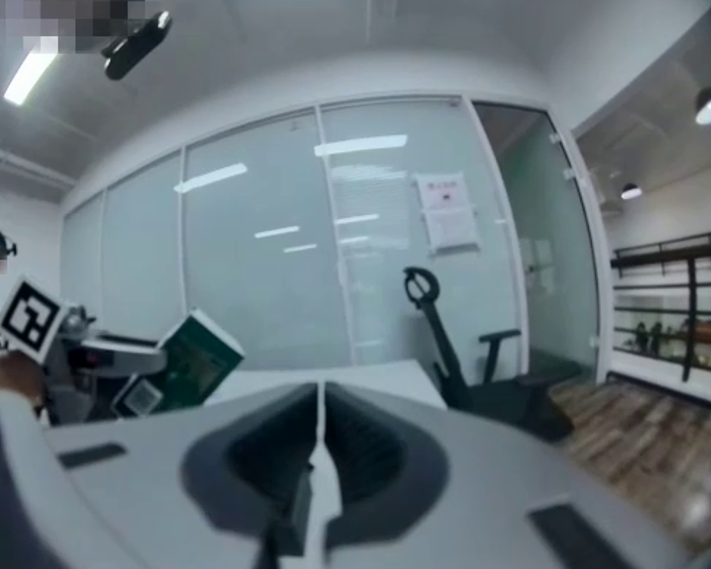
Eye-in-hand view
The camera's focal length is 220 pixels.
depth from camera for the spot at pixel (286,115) approx. 4.1 feet
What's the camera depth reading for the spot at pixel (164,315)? approx. 4.0 feet
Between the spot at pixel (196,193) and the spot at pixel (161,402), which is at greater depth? the spot at pixel (196,193)
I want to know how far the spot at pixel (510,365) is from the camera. approx. 4.1 feet
